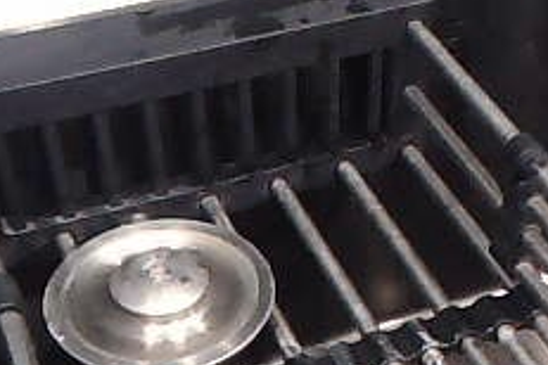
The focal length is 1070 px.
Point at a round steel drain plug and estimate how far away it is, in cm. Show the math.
Location: (153, 299)
Edge pixels: (47, 327), (268, 272)
Span in pixels = sqrt((268 - 47)^2 + (327 - 272)^2) = 228 px
Actual span ≈ 8.6 cm
Depth = focal length * actual span / span in pixels = 1070 * 8.6 / 228 = 40.4 cm
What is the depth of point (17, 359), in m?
0.319
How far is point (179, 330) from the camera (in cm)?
39.7
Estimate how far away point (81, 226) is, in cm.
45.3
